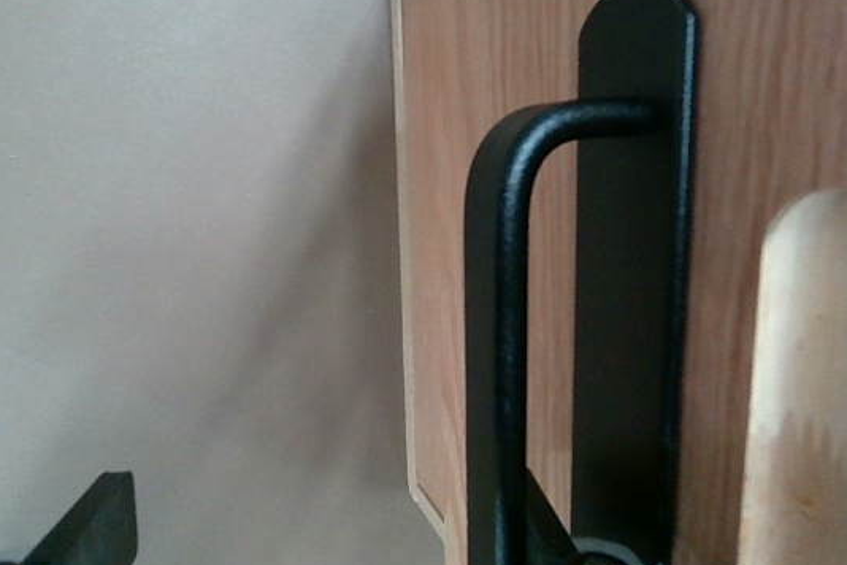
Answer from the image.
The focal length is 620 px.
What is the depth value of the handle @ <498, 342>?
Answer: About 10.6 cm from the camera.
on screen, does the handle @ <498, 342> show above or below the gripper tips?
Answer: The handle @ <498, 342> appears above the gripper tips in the shot.
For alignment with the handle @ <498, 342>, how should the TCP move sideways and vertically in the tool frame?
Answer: It needs 3.6 cm right and 4.6 cm up.
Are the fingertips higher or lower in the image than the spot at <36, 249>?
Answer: The fingertips are lower in the image.
